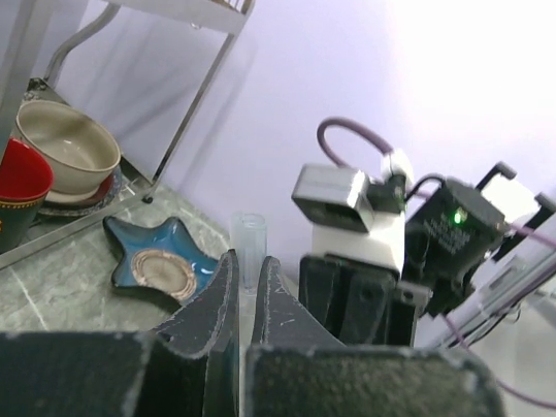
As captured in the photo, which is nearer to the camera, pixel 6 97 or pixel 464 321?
pixel 6 97

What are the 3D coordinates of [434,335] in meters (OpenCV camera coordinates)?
(0.323, 0.263, 0.827)

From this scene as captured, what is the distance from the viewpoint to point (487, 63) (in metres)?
0.68

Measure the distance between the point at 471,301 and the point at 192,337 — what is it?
0.86m

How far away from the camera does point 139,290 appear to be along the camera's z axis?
0.54 metres

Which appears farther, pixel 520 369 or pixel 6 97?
pixel 520 369

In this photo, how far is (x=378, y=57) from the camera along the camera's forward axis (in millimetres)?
717

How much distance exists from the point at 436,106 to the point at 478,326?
1.428 ft

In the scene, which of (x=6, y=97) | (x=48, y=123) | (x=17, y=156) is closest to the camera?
(x=6, y=97)

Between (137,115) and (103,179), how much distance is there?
0.32m

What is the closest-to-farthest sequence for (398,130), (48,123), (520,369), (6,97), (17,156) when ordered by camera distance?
1. (6,97)
2. (17,156)
3. (48,123)
4. (398,130)
5. (520,369)

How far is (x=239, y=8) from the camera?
2.042 ft

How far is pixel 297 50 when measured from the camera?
74.5 cm

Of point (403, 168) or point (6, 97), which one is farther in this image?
point (6, 97)

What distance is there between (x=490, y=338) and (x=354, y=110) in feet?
1.72

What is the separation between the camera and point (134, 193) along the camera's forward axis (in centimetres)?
72.2

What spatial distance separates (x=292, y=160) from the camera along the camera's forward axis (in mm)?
810

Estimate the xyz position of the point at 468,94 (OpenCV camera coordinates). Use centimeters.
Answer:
(32.9, -19.7, 70.2)

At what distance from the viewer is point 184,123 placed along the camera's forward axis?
68.6 centimetres

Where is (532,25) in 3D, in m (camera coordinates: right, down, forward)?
(0.407, -0.293, 0.651)

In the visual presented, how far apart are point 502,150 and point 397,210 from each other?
597 mm

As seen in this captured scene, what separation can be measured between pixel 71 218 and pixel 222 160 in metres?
0.34

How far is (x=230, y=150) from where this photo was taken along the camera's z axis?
834 millimetres
